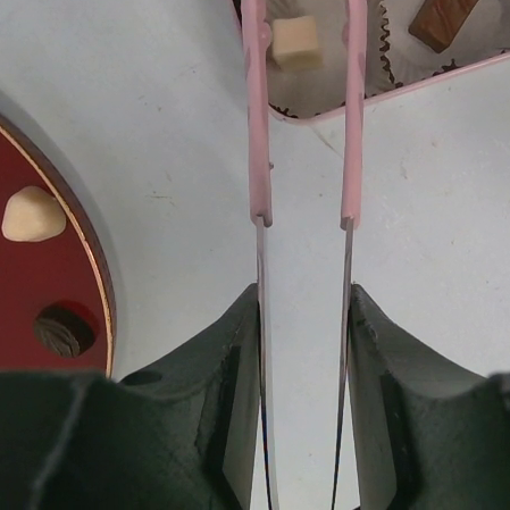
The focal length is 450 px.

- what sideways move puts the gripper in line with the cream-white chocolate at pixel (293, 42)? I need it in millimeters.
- 5 mm to the left to line up with the cream-white chocolate at pixel (293, 42).
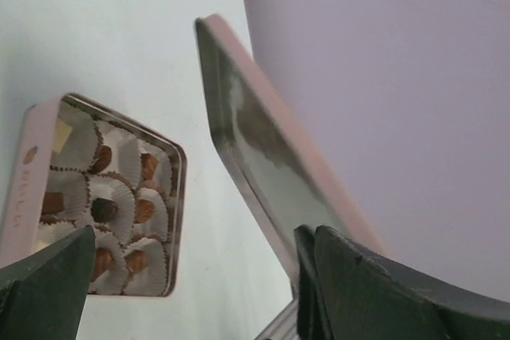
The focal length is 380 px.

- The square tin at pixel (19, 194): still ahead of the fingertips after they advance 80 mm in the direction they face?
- yep
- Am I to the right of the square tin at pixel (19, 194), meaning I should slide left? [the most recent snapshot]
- yep
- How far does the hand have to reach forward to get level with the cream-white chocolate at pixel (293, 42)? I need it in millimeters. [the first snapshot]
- That'd be 107 mm.
